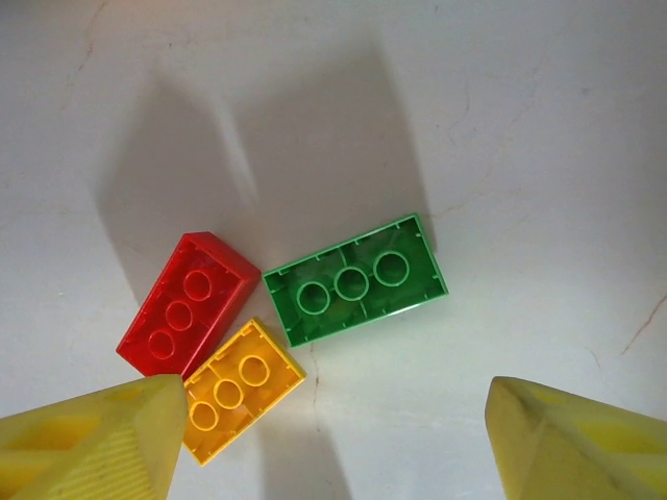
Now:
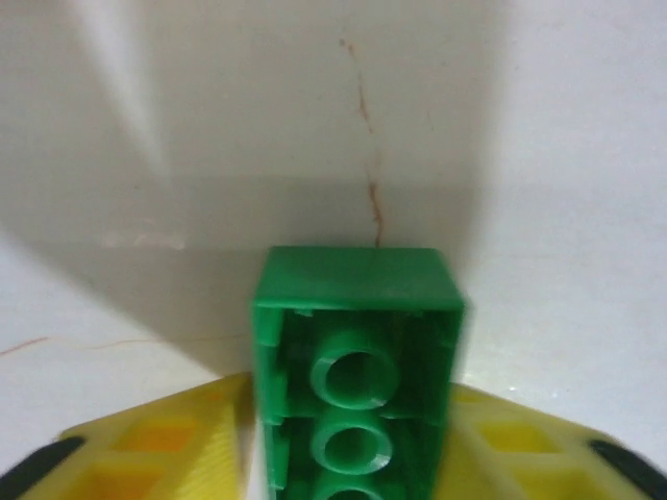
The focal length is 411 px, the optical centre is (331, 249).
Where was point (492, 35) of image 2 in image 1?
[379, 484]
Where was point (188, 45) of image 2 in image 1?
[275, 476]
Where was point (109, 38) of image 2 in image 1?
[251, 472]
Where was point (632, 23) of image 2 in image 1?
[429, 485]
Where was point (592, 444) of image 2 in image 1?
on the gripper
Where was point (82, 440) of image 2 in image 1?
on the gripper
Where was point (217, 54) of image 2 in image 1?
[285, 480]
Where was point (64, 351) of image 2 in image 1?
out of view
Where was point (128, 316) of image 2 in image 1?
out of view
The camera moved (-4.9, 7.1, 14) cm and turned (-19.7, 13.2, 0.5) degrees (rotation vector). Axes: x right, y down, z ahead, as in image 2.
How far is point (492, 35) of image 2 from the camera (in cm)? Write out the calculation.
Same point in image 1: (379, 484)
Lens distortion: small
Corrected for the turn = (379, 484) rotated by (19.7, -13.2, -0.5) degrees = (284, 321)
Parallax in y = 321 − 35 = 286 px
Pixels from centre = 321 − 249 = 72 px
Depth = (focal length × move down − pixels from centre × move ahead) ÷ parallax = (411 × 7.1 − 72 × 14) ÷ 286 = (2918.1 − 1008) ÷ 286 = 1910.1 ÷ 286 = 6.7 cm
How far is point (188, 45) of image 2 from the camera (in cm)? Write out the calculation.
Same point in image 1: (275, 476)
Lens distortion: small
Corrected for the turn = (275, 476) rotated by (19.7, -13.2, -0.5) degrees = (187, 323)
Parallax in y = 323 − 45 = 278 px
Pixels from centre = 323 − 249 = 74 px
Depth = (focal length × move down − pixels from centre × move ahead) ÷ parallax = (411 × 7.1 − 74 × 14) ÷ 278 = (2918.1 − 1036) ÷ 278 = 1882.1 ÷ 278 = 6.8 cm
